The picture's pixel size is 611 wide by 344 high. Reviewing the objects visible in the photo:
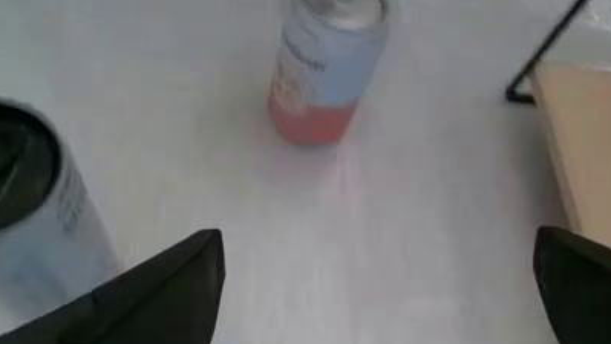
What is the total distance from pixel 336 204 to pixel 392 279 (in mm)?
67

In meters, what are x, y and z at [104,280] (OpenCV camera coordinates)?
(-0.099, 0.054, 0.250)

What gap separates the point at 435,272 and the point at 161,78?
9.99 inches

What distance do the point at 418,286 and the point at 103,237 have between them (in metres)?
0.210

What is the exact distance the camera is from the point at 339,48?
11.56 inches

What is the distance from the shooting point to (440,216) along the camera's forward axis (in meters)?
0.374

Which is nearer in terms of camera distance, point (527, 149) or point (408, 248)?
point (408, 248)

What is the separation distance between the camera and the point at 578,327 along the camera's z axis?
88 millimetres

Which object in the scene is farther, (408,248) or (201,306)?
(408,248)

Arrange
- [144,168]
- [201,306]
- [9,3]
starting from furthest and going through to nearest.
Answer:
[9,3] > [144,168] > [201,306]

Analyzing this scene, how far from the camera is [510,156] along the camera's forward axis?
41.4 cm

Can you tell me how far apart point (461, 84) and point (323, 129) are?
0.534 feet

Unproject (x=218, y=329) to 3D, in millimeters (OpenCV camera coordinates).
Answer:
(-53, 97, 307)

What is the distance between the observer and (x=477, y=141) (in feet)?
1.364

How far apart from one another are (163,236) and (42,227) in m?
0.158

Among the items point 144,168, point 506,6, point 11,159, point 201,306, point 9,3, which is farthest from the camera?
point 506,6

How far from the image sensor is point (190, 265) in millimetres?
88

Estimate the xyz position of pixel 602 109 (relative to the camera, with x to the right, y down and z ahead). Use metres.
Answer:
(0.247, -0.052, 0.396)

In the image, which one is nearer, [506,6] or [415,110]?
[415,110]

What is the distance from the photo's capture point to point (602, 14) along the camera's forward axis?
21.19 inches

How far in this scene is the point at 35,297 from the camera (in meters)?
0.210

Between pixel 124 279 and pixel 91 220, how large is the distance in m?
0.139

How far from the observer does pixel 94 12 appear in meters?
0.411
